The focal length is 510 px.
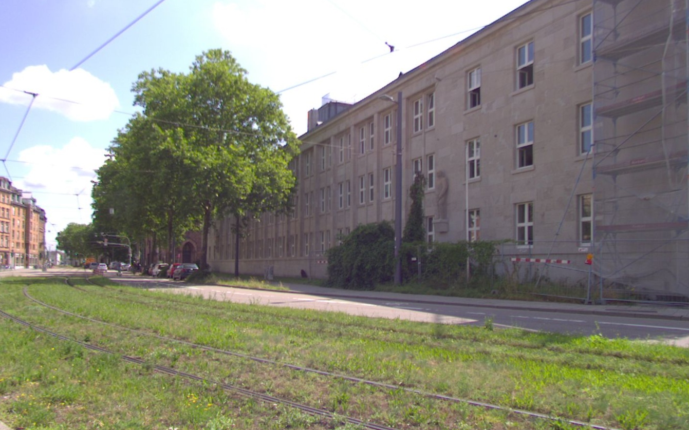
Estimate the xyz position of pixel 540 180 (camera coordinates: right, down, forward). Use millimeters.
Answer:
(8293, -1376, 22596)

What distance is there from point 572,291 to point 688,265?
362 centimetres

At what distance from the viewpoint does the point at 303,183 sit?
1825 inches

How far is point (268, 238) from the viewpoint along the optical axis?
54.3 meters

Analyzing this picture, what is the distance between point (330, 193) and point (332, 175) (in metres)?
1.33

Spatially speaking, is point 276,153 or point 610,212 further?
point 276,153

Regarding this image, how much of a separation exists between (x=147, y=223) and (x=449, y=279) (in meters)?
46.1

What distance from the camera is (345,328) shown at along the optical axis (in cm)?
1095

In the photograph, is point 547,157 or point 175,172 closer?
point 547,157

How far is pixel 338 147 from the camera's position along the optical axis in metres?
40.8

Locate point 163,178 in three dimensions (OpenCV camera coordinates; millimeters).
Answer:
(-11342, -2235, 31514)

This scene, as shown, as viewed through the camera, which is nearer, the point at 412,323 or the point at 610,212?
the point at 412,323

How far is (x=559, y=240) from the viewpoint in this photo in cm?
2154

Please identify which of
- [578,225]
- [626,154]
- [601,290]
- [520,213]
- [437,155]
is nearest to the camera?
[601,290]

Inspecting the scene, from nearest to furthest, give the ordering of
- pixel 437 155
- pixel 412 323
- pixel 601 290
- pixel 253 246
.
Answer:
pixel 412 323 → pixel 601 290 → pixel 437 155 → pixel 253 246

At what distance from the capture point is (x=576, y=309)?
15.2m

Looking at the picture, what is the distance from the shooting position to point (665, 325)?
41.1ft

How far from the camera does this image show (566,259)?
21.1 metres

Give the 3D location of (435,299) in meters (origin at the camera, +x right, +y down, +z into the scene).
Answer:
(3.36, 3.07, 19.25)

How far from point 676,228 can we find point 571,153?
18.7 feet

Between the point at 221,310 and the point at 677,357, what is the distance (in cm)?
1057

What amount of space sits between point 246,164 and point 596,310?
2498 centimetres

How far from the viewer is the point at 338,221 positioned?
131 feet
